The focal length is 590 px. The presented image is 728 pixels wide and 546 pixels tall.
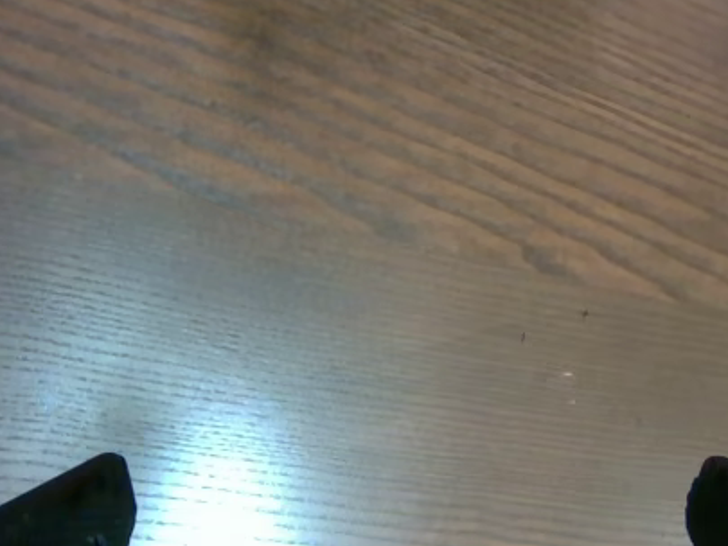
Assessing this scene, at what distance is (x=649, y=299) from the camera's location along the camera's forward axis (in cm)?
32.0

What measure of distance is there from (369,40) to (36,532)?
9.17 inches

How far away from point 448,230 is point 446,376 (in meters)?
0.077

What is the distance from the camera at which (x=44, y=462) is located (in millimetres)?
272

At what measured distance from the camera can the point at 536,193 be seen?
292 mm

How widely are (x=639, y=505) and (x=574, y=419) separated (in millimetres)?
84

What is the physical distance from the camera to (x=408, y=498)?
0.315m

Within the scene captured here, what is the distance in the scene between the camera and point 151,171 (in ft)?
0.837

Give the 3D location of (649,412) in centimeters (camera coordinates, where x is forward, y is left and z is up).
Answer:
(33.6, -17.2, -8.4)

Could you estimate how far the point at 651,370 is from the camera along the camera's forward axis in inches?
13.00

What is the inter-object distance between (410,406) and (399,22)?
0.613 ft

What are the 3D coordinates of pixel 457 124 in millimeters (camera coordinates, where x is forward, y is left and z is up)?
(277, -45, 71)

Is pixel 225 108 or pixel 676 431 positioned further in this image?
pixel 676 431

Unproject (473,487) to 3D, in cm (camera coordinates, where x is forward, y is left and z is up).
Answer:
(32.2, -6.2, -12.1)

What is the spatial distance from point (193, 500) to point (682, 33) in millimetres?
342

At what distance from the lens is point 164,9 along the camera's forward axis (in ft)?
0.799

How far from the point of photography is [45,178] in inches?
9.77

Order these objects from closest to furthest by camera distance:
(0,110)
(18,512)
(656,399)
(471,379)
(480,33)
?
1. (18,512)
2. (0,110)
3. (480,33)
4. (471,379)
5. (656,399)

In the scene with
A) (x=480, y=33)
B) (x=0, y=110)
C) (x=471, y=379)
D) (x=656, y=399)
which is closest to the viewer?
(x=0, y=110)

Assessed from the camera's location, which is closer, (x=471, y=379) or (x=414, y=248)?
(x=414, y=248)

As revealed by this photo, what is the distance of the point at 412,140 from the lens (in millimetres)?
274

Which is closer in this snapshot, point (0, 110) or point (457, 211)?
point (0, 110)

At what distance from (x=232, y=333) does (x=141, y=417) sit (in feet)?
0.188
